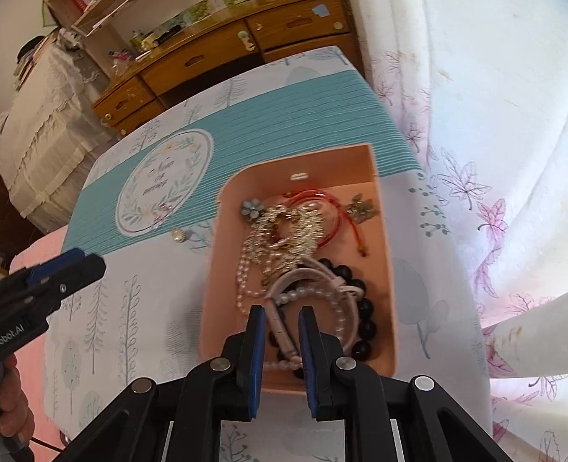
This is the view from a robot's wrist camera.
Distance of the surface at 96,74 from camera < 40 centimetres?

no

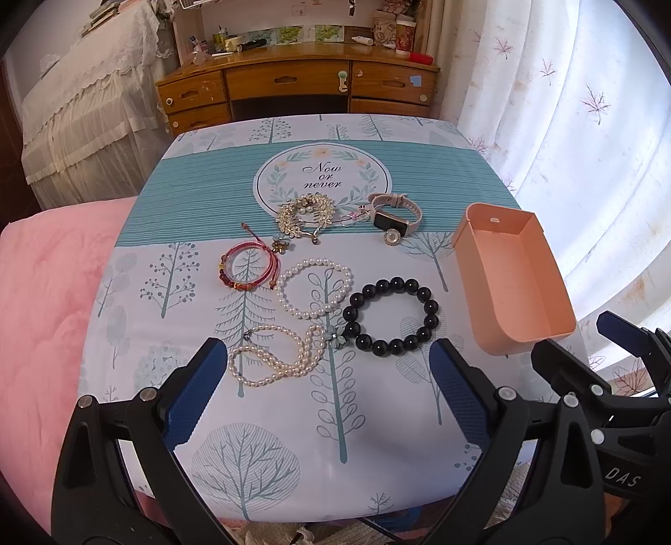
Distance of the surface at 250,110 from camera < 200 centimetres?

yes

